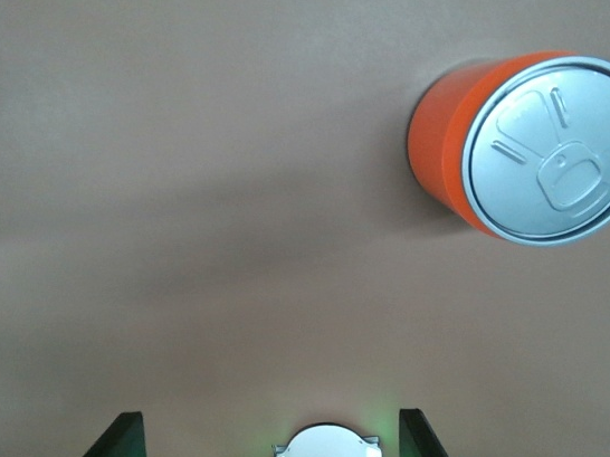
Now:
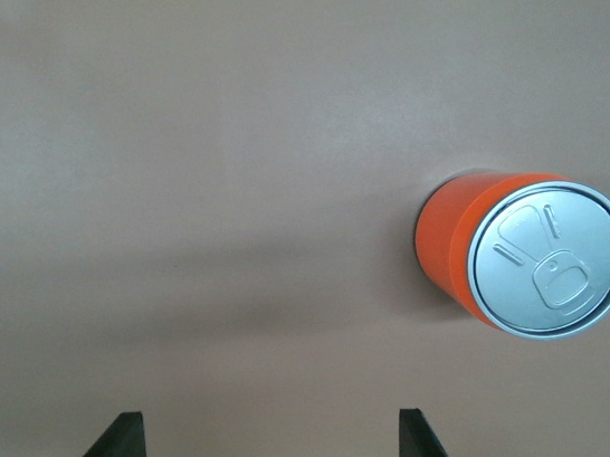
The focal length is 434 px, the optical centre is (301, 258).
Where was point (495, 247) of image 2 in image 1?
[494, 145]
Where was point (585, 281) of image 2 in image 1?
[598, 175]
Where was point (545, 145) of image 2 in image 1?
[556, 22]
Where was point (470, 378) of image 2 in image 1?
[474, 292]
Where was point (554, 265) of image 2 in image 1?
[562, 160]
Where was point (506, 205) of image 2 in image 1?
[506, 92]
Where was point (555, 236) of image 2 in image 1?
[564, 125]
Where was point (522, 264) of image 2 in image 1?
[525, 162]
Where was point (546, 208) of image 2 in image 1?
[554, 92]
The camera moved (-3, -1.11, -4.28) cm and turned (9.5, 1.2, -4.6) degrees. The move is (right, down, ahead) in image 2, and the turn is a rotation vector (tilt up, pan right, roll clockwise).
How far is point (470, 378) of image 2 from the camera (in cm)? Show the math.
Match in image 1: (474, 292)
Lens distortion: small
Corrected for the turn = (474, 292) rotated by (-9.5, -1.2, 4.6) degrees = (462, 379)
Parallax in x = 462 - 470 = -8 px, too small to triangulate
Depth ≈ 67.2 cm
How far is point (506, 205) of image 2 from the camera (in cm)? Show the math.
Match in image 1: (506, 92)
Lens distortion: small
Corrected for the turn = (506, 92) rotated by (-9.5, -1.2, 4.6) degrees = (495, 187)
Parallax in y = 187 - 205 = -18 px
Pixels from centre = 187 - 258 = -71 px
Depth = (focal length × move down - pixels from centre × move ahead) / parallax = (434 × (-1.11) - (-71) × (-4.28)) / (-18) = (-481.74 - 303.88) / (-18) = -785.62 / (-18) = 43.6 cm
